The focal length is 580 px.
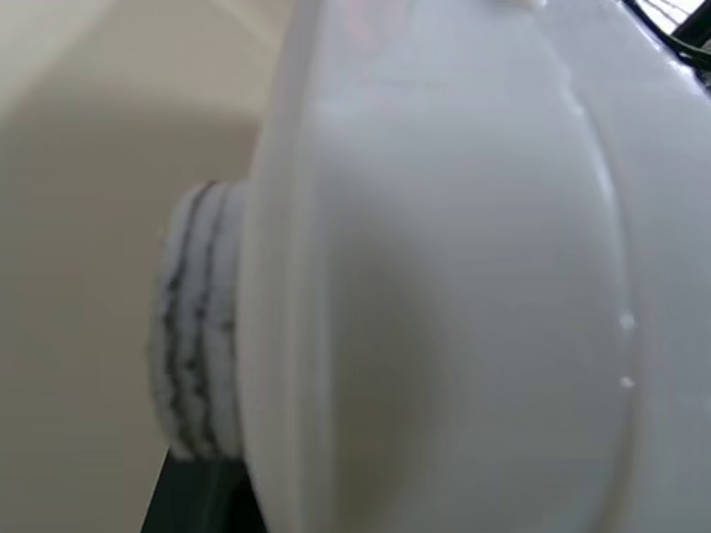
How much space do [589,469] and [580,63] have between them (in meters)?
0.046

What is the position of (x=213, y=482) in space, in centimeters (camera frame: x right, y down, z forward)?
(-1.5, 2.3, 6.1)

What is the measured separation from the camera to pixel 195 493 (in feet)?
0.202

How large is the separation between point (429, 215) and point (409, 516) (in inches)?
1.26

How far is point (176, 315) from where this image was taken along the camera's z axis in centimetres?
6.2

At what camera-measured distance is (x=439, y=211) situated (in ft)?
0.199

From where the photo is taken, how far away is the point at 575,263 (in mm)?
58

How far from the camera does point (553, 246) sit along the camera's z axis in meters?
0.059

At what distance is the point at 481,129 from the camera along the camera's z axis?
0.206 feet

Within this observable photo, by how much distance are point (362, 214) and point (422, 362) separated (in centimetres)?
1.7

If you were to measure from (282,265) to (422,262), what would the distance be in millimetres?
15

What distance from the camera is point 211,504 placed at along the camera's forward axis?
0.062m

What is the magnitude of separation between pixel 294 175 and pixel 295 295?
0.043 ft

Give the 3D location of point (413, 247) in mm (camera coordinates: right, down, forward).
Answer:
(6, -2, 60)

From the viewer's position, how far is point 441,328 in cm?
6.0

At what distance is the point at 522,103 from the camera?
6.4cm

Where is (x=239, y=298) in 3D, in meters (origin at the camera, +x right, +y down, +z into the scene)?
(-0.013, 0.003, 0.062)
